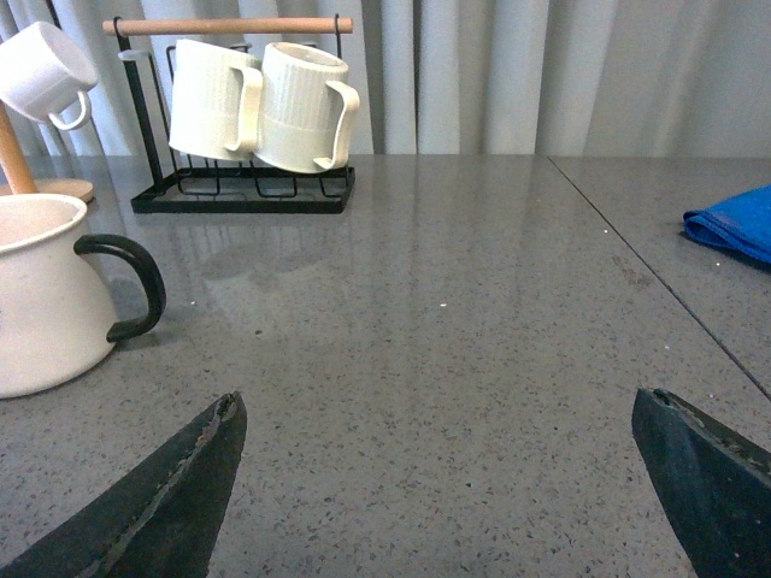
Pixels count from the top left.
The cup at (42, 296) — how far ahead of the fingertips along the approach axis? About 5.1in.
Determine whether the blue cloth at (735, 223) is within 8.5in of the end-effector fingertips. Reply YES or NO. NO.
In this picture, the cup at (42, 296) is left of the gripper or right? Left.
